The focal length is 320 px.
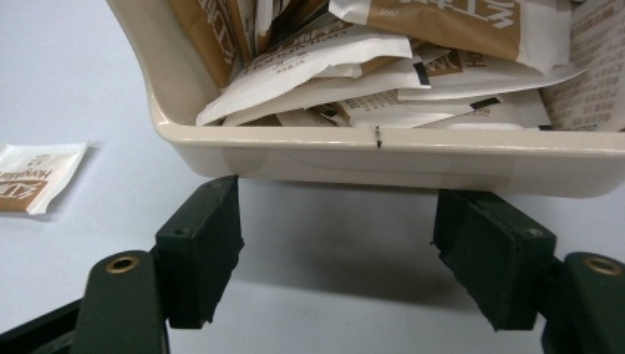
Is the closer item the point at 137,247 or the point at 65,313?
the point at 65,313

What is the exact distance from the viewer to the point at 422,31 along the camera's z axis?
8.4 centimetres

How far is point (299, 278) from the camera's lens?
12.3 cm

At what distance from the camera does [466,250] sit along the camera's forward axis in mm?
80

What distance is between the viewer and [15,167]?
7.36 inches

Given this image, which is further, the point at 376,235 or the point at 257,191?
the point at 257,191

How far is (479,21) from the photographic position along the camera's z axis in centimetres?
9.3

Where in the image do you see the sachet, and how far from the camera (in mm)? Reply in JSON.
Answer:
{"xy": [33, 177], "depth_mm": 175}

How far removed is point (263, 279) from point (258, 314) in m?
0.013

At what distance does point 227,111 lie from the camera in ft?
0.308

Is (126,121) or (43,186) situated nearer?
(43,186)

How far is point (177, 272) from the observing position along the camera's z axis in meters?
0.068

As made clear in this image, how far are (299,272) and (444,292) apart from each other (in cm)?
5.3

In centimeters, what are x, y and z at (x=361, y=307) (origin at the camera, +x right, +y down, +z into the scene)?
(1.8, 4.6, 11.4)

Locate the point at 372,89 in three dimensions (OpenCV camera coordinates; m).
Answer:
(0.017, -0.025, 0.091)

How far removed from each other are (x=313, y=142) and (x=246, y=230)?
0.077m

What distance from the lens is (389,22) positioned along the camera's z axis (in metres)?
0.083

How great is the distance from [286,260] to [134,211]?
83 millimetres
